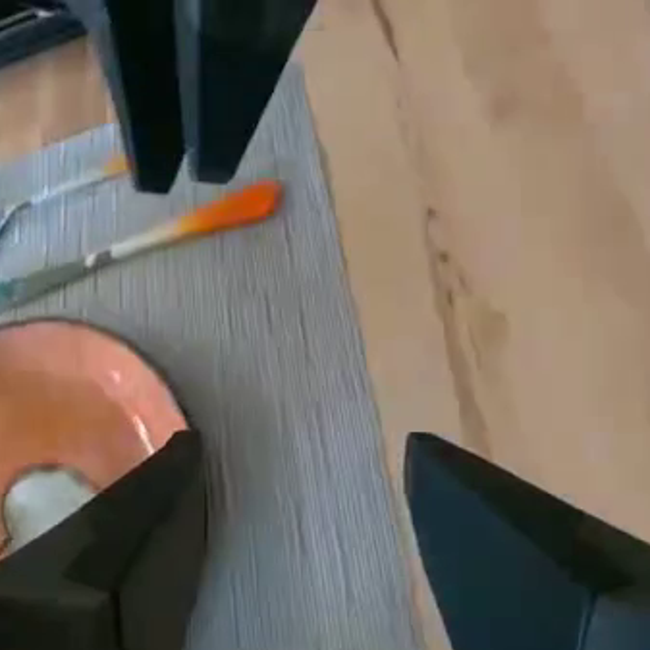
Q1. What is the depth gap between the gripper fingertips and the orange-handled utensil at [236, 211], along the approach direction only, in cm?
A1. 25.5

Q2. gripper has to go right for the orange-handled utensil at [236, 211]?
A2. no

